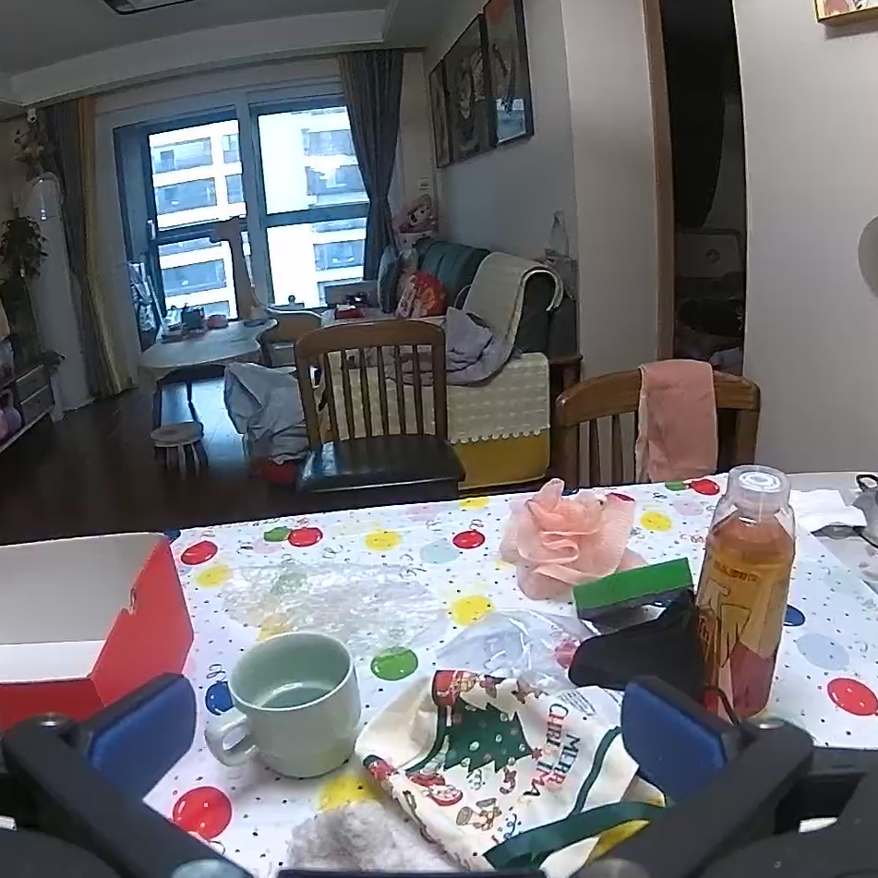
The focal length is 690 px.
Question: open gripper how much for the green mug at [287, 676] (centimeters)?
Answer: 8.9 centimeters

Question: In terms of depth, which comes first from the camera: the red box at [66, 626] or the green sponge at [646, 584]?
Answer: the green sponge

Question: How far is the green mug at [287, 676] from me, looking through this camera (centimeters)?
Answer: 49.2 centimeters

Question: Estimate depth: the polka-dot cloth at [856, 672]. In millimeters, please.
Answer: 481 millimeters

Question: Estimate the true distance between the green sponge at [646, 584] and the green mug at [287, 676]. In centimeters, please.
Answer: 27.9 centimeters

